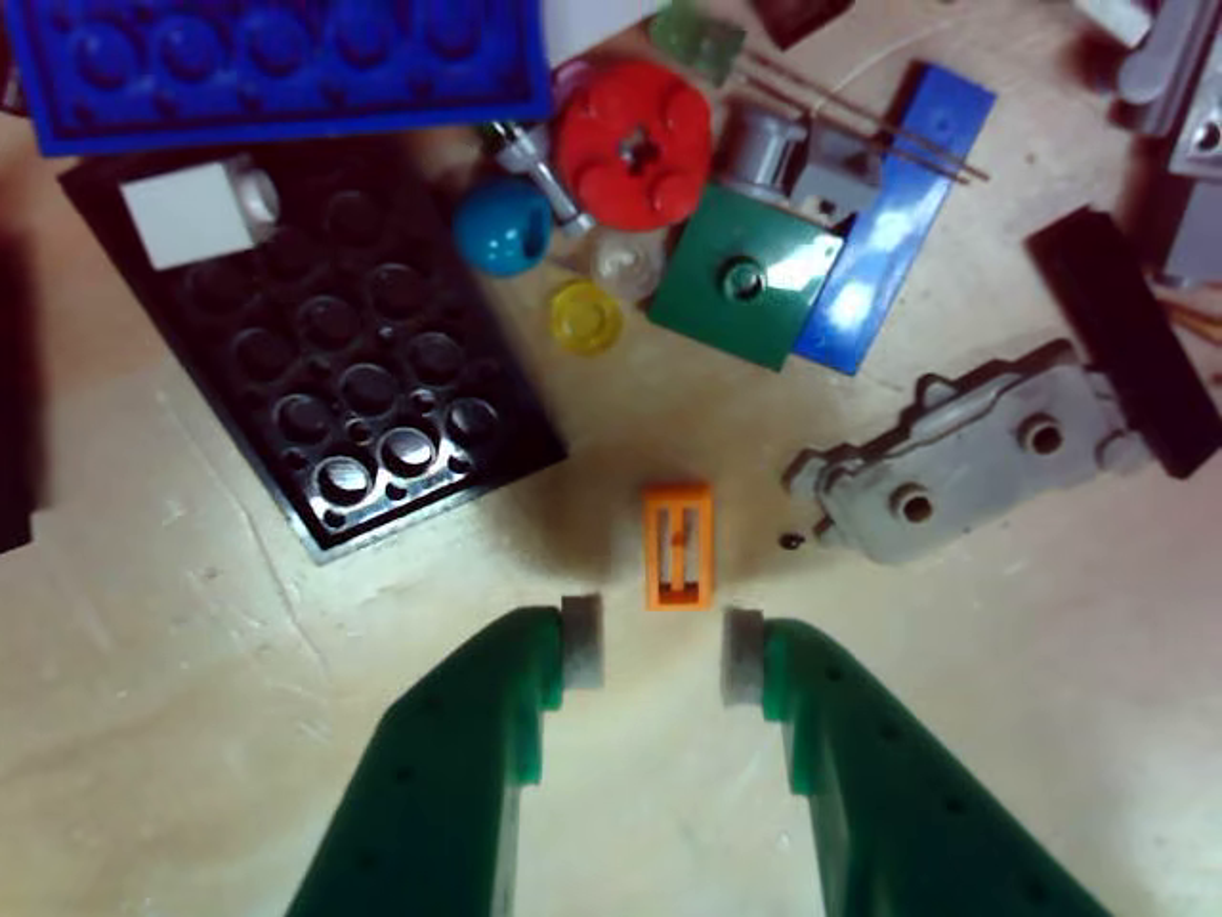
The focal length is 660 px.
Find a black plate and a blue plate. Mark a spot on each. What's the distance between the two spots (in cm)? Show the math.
Black plate: pixel (325, 352), depth ≈ 10.5 cm
Blue plate: pixel (268, 67), depth ≈ 8.5 cm
Gap in the image plane ≈ 3.3 cm
Depth gap = 10.5 - 8.5 = 2.0 cm
Total distance = sqrt(gap in the image plane^2 + depth gap^2) = sqrt(3.3^2 + 2.0^2) = 3.9 cm
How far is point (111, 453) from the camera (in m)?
0.115
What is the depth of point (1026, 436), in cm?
10.4
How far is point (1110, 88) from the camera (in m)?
0.091
